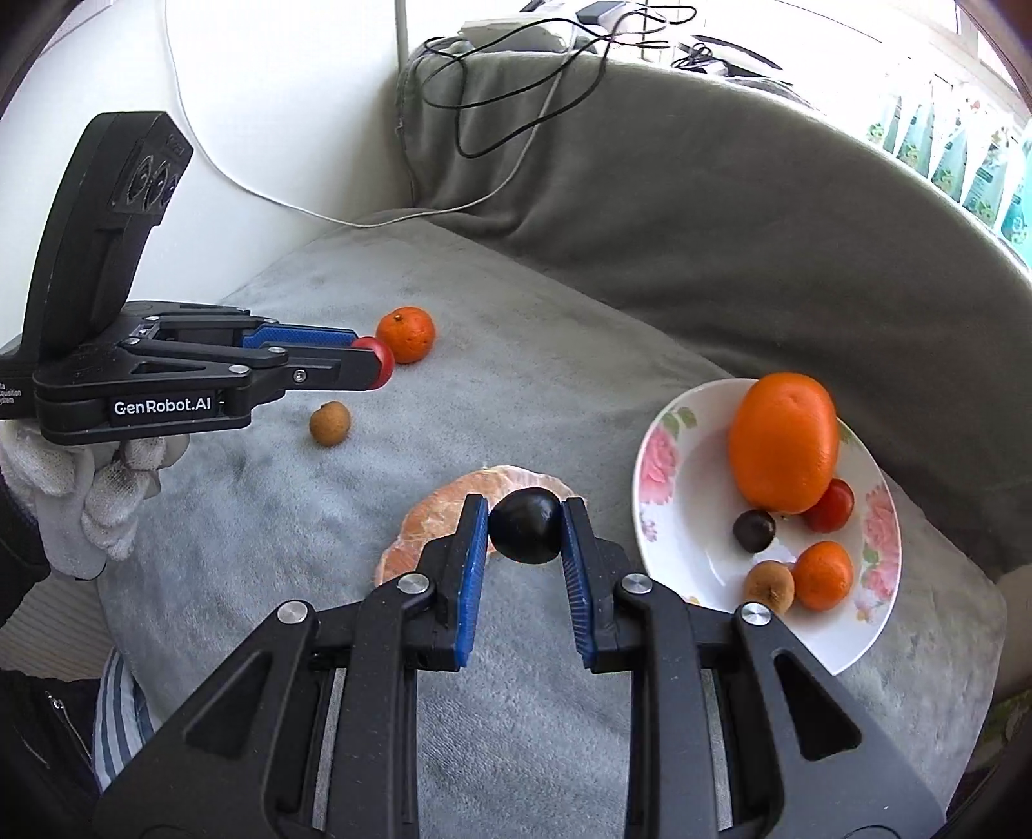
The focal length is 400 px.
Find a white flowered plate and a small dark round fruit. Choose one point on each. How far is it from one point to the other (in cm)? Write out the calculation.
White flowered plate: at (689, 502), depth ≈ 19.2 cm
Small dark round fruit: at (524, 523), depth ≈ 11.6 cm
Difference across the image ≈ 9.0 cm
Depth difference = 19.2 - 11.6 = 7.6 cm
Straight-line distance = sqrt(difference across the image^2 + depth difference^2) = sqrt(9.0^2 + 7.6^2) = 11.8 cm
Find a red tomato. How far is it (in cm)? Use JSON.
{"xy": [833, 511], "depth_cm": 16.5}
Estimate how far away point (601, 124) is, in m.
0.242
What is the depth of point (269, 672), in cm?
4.8
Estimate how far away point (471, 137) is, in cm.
32.5
